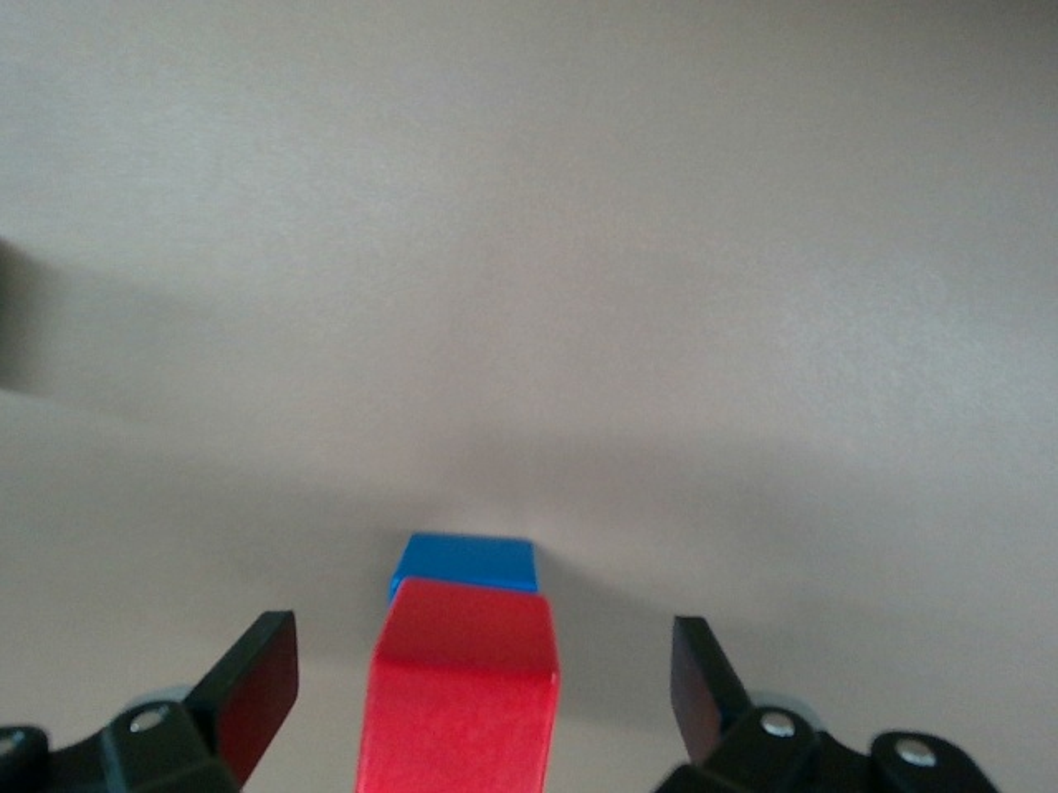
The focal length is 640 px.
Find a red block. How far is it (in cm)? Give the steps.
Position in the image: (465, 664)
Opposite edges: (368, 682), (555, 707)
Apparent span = √((555 - 368)² + (707 - 682)²) = 189 px
Physical span ≈ 4.8 cm
Depth = focal length × physical span / apparent span = 640 × 4.8 / 189 = 16.3 cm
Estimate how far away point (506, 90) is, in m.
0.240
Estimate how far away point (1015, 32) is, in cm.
24.7
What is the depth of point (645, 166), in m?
0.246
